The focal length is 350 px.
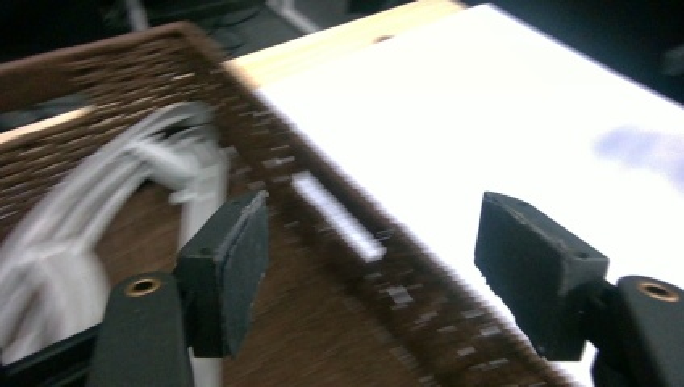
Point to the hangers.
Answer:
[73, 234]

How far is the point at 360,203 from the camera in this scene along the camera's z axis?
0.673 ft

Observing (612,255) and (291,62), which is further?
(291,62)

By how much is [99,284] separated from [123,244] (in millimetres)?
34

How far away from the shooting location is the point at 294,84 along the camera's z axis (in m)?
0.439

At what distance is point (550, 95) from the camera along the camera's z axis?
508 mm

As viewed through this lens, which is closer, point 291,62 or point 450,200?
point 450,200

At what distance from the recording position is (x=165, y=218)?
29.2cm

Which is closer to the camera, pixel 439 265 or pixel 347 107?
pixel 439 265

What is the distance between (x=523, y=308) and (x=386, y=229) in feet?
0.392

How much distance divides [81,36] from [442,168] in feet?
5.231

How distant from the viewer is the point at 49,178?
0.893ft

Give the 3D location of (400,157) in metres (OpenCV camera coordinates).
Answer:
(0.065, -0.040, 0.387)

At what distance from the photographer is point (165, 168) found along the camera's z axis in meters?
0.293

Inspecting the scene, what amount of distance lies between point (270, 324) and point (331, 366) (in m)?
0.053

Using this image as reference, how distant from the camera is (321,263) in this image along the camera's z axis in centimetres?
28.4

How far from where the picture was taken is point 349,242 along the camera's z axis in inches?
9.28

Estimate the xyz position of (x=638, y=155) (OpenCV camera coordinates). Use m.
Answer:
(0.385, -0.050, 0.451)
